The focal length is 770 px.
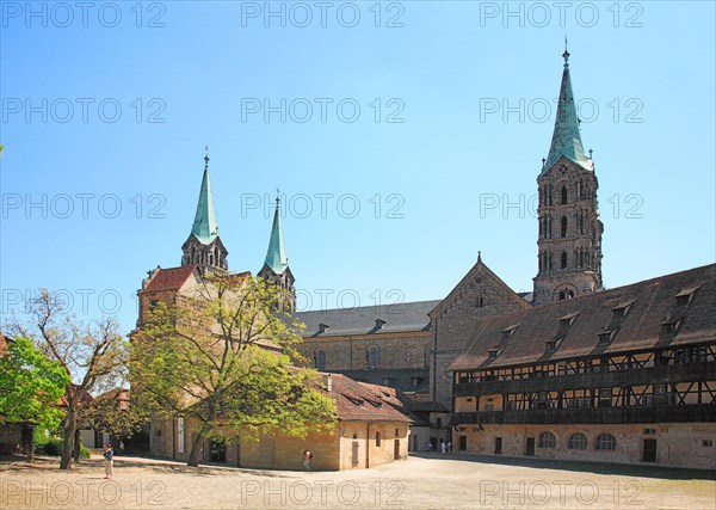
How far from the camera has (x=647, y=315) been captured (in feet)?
152

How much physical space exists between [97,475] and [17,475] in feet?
10.4

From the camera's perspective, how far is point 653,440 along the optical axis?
43.2m

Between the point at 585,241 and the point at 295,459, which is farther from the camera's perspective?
the point at 585,241

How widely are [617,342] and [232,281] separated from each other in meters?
23.4

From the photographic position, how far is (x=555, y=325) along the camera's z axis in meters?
55.2

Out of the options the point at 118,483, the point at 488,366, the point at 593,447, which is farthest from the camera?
the point at 488,366

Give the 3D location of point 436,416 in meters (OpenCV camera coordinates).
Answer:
(6.74, 13.89, 66.50)

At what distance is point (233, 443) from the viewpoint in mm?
42438

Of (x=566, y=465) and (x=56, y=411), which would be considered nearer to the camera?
(x=56, y=411)

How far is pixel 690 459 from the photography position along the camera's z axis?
40312mm

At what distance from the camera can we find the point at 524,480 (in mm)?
35906

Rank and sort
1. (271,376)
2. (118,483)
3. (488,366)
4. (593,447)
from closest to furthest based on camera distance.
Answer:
(118,483) → (271,376) → (593,447) → (488,366)

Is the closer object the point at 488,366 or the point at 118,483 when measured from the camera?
the point at 118,483

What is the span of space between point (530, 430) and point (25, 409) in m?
32.5

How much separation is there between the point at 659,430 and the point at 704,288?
8.54 metres

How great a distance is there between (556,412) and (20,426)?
31.6 metres

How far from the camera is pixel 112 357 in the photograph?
37.1m

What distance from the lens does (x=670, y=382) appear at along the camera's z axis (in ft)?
137

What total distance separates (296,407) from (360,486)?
26.2 ft

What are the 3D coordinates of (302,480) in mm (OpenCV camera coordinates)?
(-2485, 10100, 34531)

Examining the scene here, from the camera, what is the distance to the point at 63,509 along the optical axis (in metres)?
23.7

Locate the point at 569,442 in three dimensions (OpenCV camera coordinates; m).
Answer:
(13.42, 11.87, 48.84)
